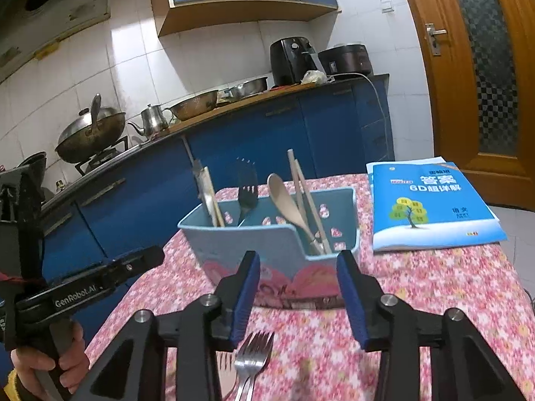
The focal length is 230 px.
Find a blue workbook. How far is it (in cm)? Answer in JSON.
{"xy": [427, 205], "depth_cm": 32.1}
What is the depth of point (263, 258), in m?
0.21
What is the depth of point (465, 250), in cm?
22.7
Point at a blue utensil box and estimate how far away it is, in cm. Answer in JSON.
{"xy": [297, 278], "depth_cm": 21.0}
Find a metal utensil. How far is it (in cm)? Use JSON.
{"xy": [246, 173], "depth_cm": 23.9}
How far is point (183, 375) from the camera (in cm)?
4.2
